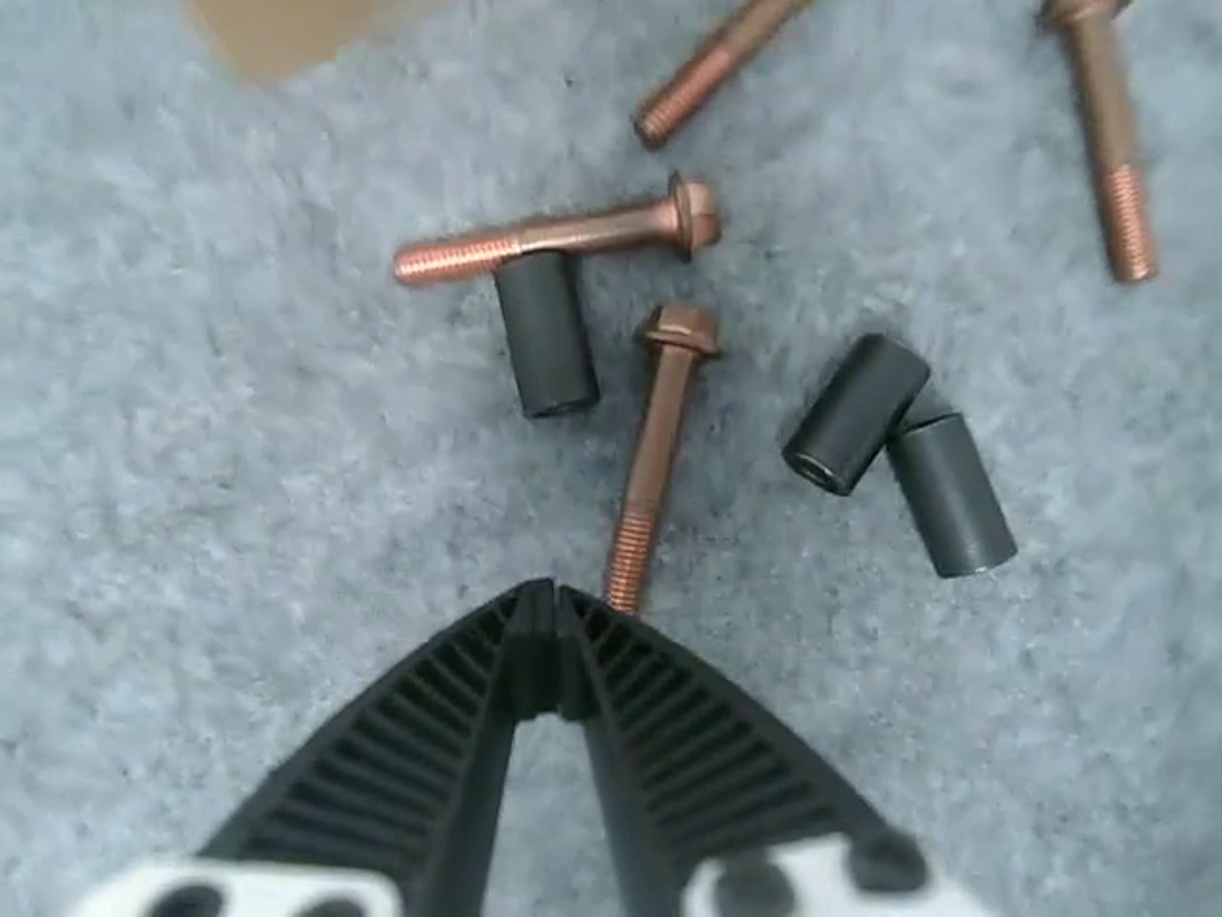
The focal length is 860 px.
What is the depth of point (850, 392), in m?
0.175
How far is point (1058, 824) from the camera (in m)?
0.196
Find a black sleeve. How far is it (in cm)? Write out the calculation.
Location: (545, 335)
Opposite edges: (532, 255), (564, 413)
Apparent size = √((564 − 532)² + (413 − 255)²) = 161 px
Physical size ≈ 3.1 cm
Depth = focal length × physical size ÷ apparent size = 860 × 3.1 ÷ 161 = 16.6 cm
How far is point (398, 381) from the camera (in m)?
0.179
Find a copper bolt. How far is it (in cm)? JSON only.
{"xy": [653, 461], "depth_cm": 17.4}
